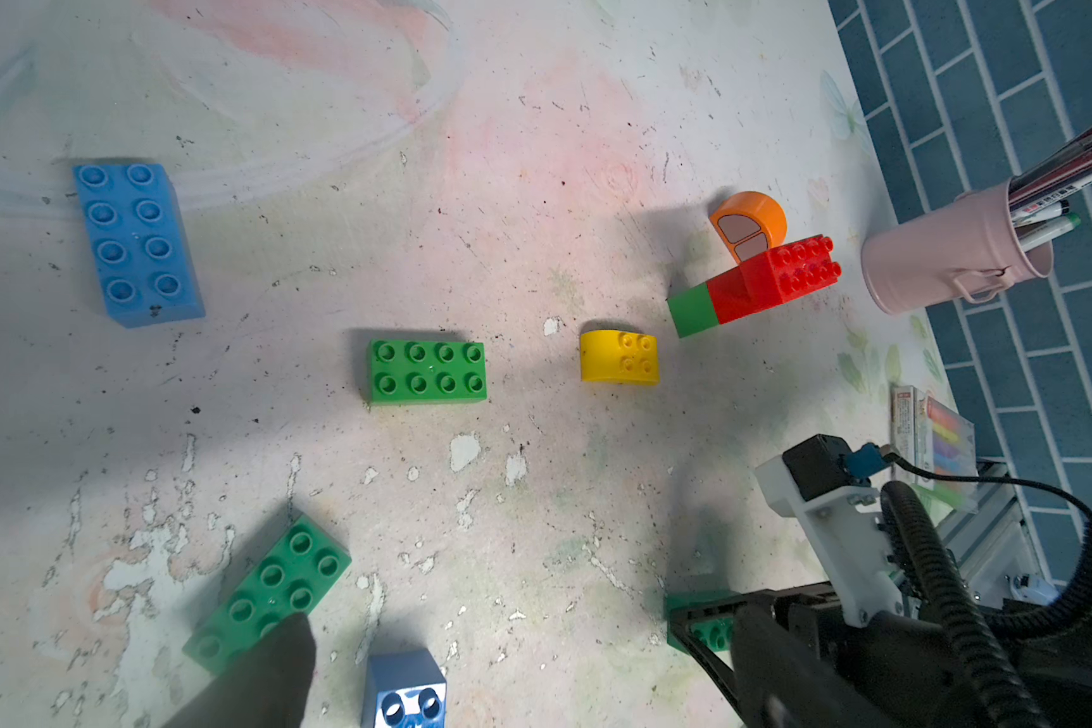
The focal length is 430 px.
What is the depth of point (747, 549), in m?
0.34
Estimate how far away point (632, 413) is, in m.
0.31
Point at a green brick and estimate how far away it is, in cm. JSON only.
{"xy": [305, 563], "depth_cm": 19.6}
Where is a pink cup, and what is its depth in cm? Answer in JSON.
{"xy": [955, 254], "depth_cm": 42.2}
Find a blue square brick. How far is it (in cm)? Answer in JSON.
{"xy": [128, 199], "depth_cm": 18.9}
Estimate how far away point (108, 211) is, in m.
0.18
